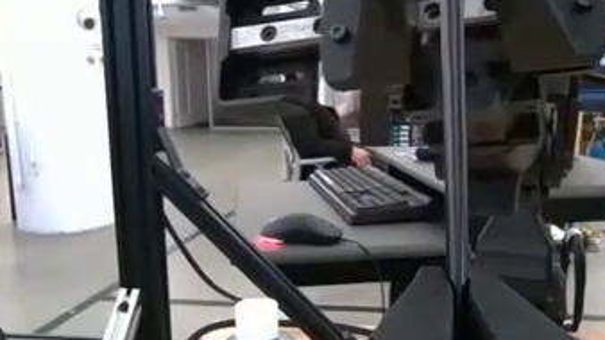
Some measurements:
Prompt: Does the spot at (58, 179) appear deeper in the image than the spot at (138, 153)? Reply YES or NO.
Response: YES.

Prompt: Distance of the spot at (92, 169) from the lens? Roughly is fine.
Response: 4.2 meters.

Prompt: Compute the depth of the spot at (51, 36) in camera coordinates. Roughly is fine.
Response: 4.0 meters.

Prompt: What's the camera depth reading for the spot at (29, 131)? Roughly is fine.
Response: 4.1 meters.

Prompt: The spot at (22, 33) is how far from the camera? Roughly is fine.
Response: 4.0 meters.

